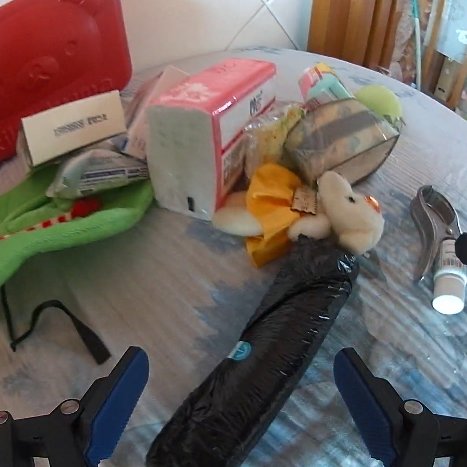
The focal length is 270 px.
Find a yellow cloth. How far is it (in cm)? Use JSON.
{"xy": [269, 195], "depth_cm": 16.1}
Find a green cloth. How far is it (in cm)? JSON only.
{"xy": [30, 203], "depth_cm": 17.9}
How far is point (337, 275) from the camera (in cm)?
13.9
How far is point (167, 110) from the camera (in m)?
0.124
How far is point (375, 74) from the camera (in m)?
0.469
